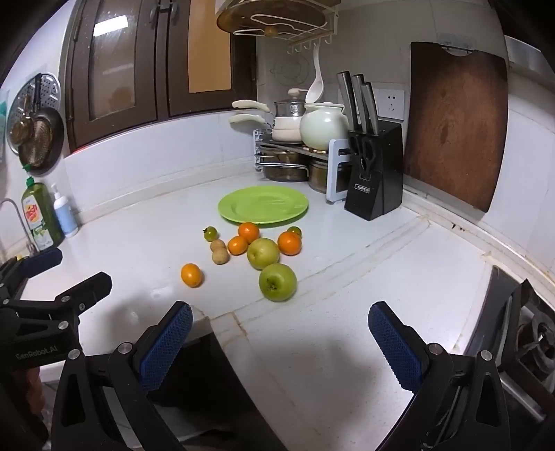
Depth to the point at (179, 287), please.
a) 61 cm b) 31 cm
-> b) 31 cm
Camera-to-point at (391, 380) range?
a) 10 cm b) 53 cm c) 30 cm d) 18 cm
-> d) 18 cm
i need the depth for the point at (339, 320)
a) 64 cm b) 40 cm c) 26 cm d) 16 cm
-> c) 26 cm
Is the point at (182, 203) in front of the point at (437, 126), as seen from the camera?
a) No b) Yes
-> a) No
